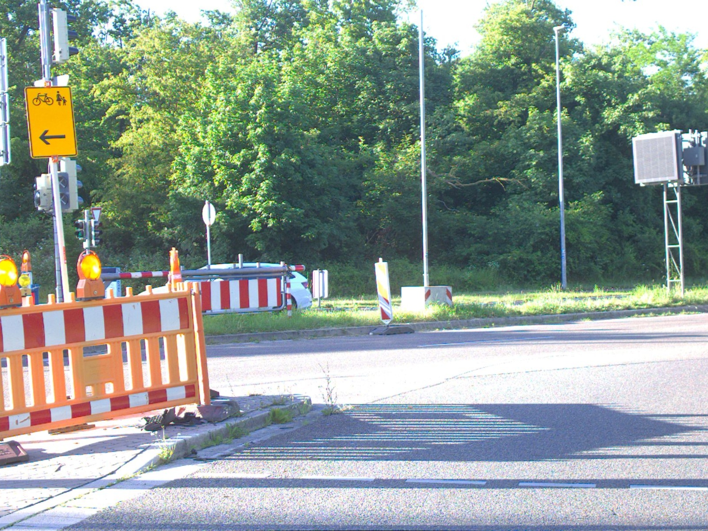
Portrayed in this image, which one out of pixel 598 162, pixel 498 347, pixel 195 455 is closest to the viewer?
pixel 195 455

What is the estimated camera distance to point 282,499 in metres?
9.06

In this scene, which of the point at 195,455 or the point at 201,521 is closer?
the point at 201,521

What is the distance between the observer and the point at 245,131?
5571cm

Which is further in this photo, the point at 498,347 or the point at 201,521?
the point at 498,347

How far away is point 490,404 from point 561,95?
53.8 m

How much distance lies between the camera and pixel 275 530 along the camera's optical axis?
26.6ft

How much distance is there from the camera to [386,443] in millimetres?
11579

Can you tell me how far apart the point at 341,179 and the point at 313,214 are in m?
1.85

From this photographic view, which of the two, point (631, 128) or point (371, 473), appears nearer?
point (371, 473)

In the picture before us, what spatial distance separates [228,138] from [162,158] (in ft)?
20.9

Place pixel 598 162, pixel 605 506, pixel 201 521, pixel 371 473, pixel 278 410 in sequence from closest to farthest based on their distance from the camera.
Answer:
pixel 201 521 < pixel 605 506 < pixel 371 473 < pixel 278 410 < pixel 598 162

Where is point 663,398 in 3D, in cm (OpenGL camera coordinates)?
(305, -131, -1499)

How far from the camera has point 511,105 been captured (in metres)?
66.3

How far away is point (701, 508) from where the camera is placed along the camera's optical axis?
8.89 meters

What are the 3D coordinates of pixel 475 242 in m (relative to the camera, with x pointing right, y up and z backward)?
(4.93, 0.92, -61.43)

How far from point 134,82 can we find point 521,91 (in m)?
17.3

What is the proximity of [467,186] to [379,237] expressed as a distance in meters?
5.77

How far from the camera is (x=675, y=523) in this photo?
8.39 metres

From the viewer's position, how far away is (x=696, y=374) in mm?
17477

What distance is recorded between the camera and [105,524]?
829 cm

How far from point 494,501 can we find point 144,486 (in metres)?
2.21

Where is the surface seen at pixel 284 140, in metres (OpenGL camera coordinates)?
(-2.52, 4.49, -54.96)
